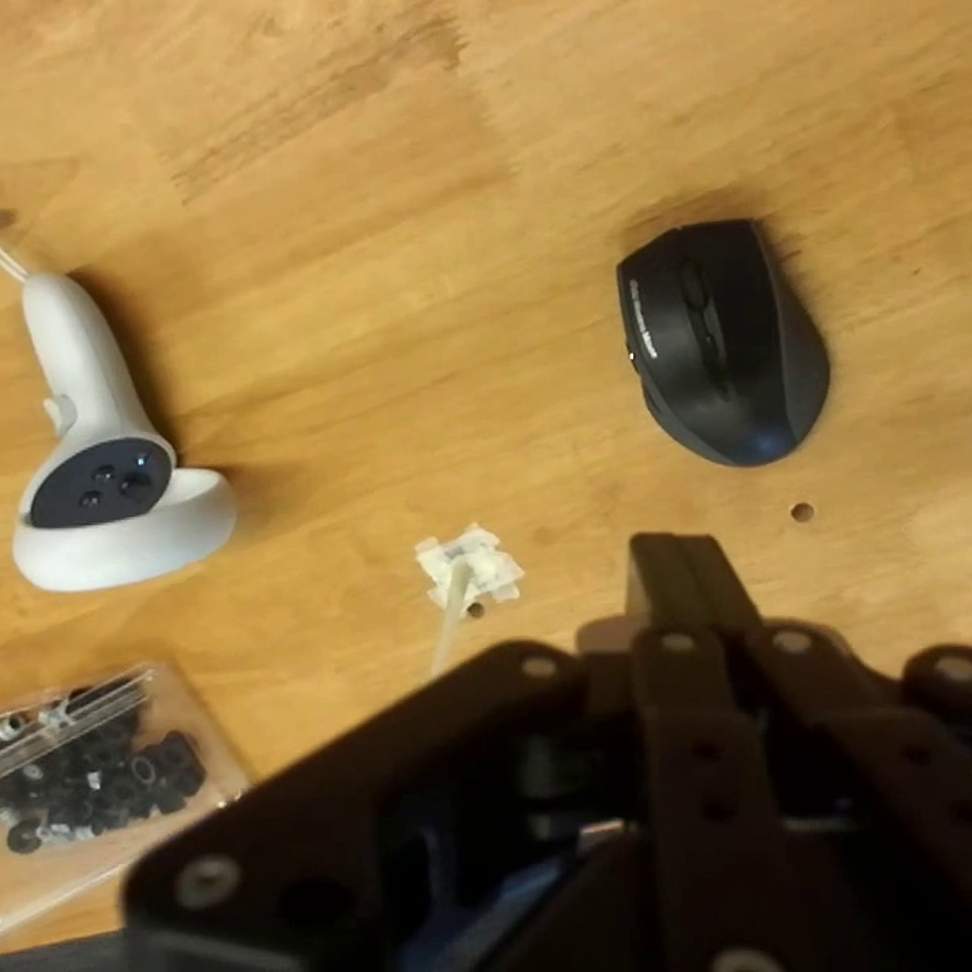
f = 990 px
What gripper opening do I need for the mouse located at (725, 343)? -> about 6.6 cm
